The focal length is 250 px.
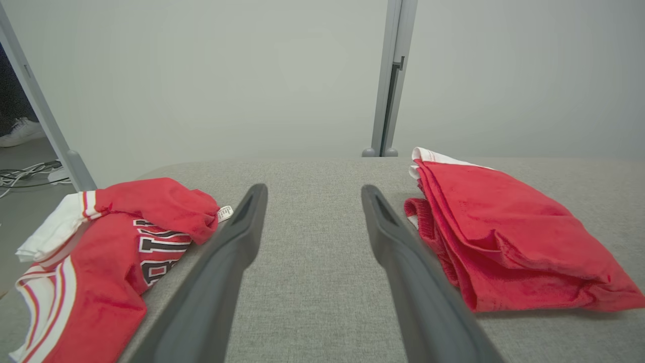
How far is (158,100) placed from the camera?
67.9 cm

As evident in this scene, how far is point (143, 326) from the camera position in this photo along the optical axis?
191mm

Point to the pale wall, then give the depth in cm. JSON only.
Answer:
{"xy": [201, 75], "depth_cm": 64.4}

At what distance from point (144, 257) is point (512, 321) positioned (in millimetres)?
311

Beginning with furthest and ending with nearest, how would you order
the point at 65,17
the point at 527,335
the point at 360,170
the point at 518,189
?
the point at 65,17 > the point at 360,170 > the point at 518,189 > the point at 527,335

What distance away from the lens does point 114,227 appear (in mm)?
218

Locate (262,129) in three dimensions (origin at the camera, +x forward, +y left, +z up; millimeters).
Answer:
(726, 173, 132)

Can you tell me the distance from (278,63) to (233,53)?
0.376 ft

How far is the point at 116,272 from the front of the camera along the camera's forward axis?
0.19 metres

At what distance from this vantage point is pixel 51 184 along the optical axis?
1.00 m

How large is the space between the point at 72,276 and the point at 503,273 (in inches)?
13.84

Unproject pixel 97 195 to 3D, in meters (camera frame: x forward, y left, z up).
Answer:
(0.271, 0.256, -0.024)

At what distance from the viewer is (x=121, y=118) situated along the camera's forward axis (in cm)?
70.4

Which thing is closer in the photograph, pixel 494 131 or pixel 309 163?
pixel 309 163

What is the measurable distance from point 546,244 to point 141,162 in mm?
973

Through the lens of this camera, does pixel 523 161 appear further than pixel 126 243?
Yes

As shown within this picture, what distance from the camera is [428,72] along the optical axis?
0.64 meters

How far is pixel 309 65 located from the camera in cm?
63.3
